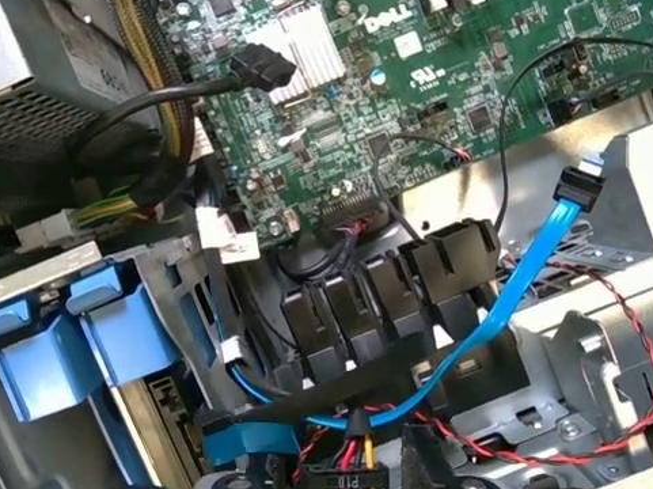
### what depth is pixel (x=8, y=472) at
173 mm

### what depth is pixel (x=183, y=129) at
229 mm

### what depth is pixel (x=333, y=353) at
237 mm

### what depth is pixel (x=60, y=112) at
190 mm

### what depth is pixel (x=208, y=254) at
242 mm

